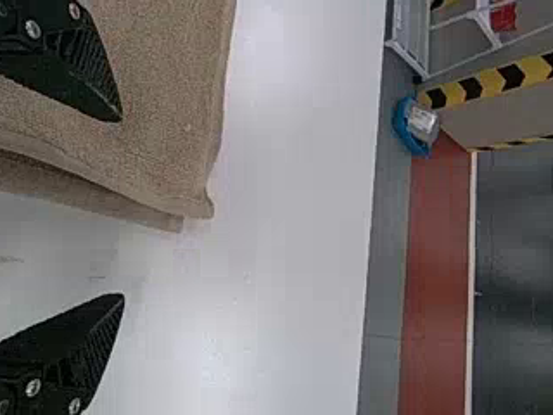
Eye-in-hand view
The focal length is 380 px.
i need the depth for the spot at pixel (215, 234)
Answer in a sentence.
The spot at pixel (215, 234) is at a depth of 29 cm.
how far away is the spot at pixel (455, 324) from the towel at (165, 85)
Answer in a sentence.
The direct distance between the towel at (165, 85) and the spot at pixel (455, 324) works out to 265 cm.
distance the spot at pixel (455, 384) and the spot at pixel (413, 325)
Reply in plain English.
Straight-line distance, the spot at pixel (455, 384) to the spot at pixel (413, 325): 67 cm.
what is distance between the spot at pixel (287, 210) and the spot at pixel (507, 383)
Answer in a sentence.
Between the spot at pixel (287, 210) and the spot at pixel (507, 383), the distance is 353 cm.
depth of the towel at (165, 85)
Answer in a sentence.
The estimated depth of the towel at (165, 85) from the camera is 26 cm.
